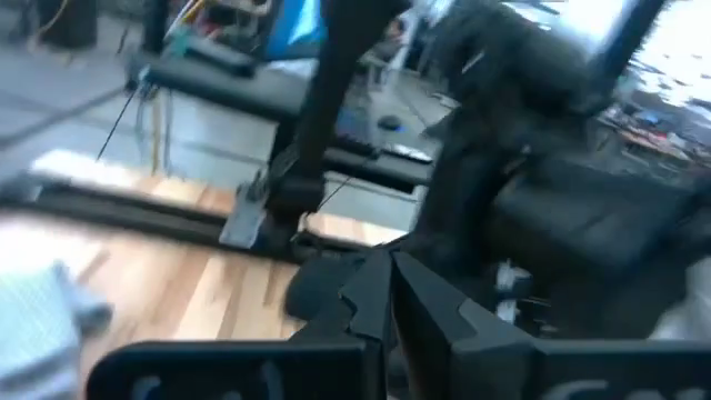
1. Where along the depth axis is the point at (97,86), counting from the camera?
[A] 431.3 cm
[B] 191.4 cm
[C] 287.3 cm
C
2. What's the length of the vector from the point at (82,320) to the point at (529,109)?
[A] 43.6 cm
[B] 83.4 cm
A
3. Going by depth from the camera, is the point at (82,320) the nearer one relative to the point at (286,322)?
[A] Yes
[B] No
A
